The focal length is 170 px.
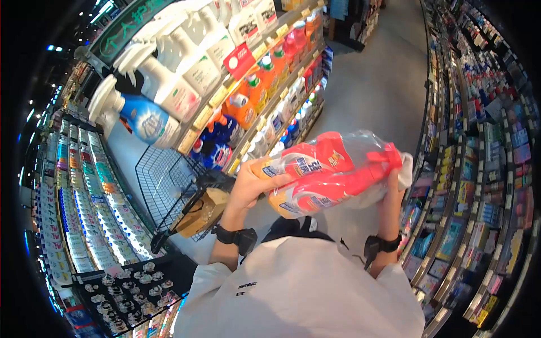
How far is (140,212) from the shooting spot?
1.587 m

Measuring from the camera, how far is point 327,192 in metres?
0.311

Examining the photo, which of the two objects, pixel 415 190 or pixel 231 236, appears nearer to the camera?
pixel 231 236

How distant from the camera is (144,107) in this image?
0.269 metres

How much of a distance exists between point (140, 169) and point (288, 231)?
1.059 m

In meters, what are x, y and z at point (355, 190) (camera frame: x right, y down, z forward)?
(0.136, 0.034, 0.303)

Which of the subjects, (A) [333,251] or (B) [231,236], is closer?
(B) [231,236]

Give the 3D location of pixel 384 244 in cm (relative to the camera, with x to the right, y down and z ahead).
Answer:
(23.7, 16.6, 32.7)

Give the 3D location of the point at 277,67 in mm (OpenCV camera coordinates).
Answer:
(-21, -454, 642)

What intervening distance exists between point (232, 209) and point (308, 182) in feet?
0.518

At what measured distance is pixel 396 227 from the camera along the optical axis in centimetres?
30.6

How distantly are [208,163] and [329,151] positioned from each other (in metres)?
0.527

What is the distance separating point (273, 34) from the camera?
1.473 feet

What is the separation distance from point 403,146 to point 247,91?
2.100m

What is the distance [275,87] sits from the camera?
712 mm

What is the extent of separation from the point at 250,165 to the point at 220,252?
0.209 meters

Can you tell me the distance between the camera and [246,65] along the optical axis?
1.481ft

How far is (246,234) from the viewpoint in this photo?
0.339m

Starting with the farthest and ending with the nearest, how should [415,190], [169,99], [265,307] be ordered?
1. [415,190]
2. [169,99]
3. [265,307]

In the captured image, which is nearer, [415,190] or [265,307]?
[265,307]

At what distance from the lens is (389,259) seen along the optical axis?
1.068ft

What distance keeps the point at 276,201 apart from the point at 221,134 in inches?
16.46

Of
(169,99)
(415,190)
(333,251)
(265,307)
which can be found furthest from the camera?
(415,190)
